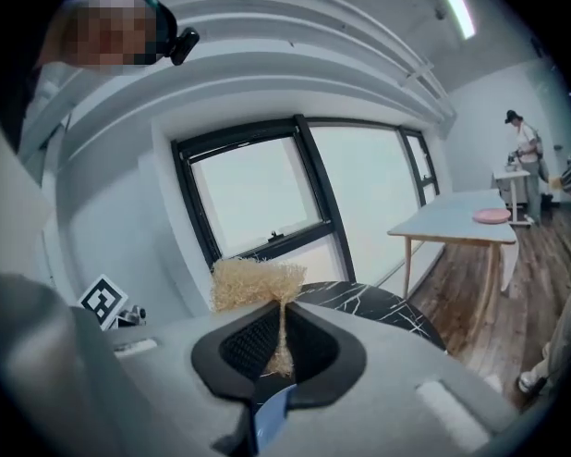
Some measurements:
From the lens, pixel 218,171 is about 0.847 metres away.
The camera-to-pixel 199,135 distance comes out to 0.741 metres.
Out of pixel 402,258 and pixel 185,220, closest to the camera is pixel 185,220.
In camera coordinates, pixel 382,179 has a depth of 1.300 metres.
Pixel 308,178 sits 1.025 metres from the camera.
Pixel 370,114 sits 1.084 metres from the camera.
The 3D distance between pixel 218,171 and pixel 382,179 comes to 1.588 metres.
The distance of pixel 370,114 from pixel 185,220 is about 1.878 metres.
